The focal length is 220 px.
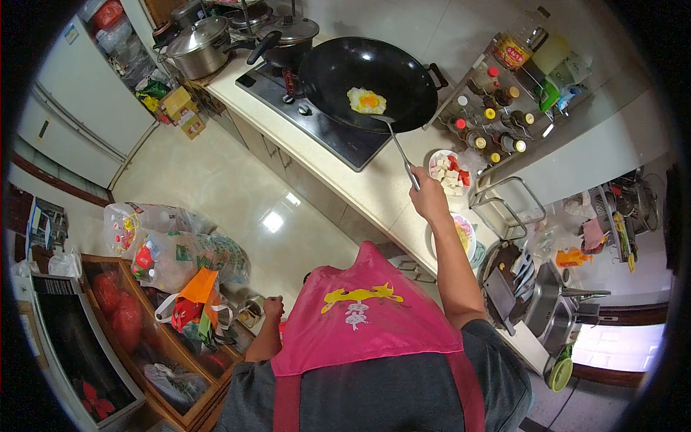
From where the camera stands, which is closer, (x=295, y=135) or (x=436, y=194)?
(x=436, y=194)

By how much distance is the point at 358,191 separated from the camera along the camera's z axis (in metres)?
0.727

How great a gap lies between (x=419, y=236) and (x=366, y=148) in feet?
1.168

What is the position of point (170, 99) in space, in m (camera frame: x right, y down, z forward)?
(-1.434, -0.985, 1.171)

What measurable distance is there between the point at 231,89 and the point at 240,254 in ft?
3.263

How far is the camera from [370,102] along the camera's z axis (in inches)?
28.21

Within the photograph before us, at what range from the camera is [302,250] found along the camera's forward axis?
4.891 feet

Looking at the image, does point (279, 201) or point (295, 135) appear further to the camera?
point (279, 201)

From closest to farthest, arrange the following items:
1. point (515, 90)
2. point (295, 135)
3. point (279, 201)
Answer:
point (515, 90), point (295, 135), point (279, 201)

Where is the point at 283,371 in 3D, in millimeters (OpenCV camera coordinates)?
(-76, 184, 215)

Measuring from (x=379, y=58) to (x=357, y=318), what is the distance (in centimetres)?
86.2

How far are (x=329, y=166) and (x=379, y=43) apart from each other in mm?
546

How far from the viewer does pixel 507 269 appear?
0.696 m

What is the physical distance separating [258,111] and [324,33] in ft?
1.690

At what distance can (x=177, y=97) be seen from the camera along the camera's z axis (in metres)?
1.194

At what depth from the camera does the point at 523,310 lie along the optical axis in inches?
27.04

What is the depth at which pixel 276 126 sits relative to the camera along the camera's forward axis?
0.753m

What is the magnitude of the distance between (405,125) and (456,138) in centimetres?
28.3

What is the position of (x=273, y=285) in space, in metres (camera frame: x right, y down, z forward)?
(-0.491, 0.448, 1.410)

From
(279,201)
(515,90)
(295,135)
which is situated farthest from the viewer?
(279,201)

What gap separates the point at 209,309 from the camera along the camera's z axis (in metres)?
0.738

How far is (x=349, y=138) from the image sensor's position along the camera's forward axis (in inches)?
29.45
